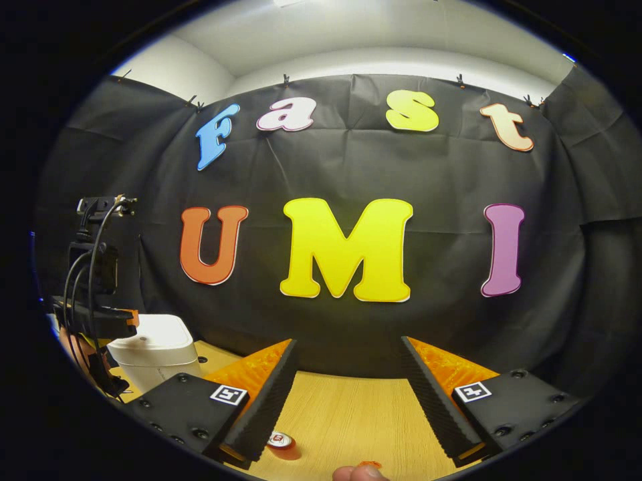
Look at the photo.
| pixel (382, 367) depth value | 0.556 meters. |
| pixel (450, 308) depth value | 0.491 meters. |
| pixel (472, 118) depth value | 0.543 meters. |
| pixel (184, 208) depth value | 0.744 meters. |
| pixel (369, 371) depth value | 0.571 meters. |
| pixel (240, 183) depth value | 0.689 meters. |
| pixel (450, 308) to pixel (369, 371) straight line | 0.358 meters. |
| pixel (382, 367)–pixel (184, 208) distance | 0.994 meters. |
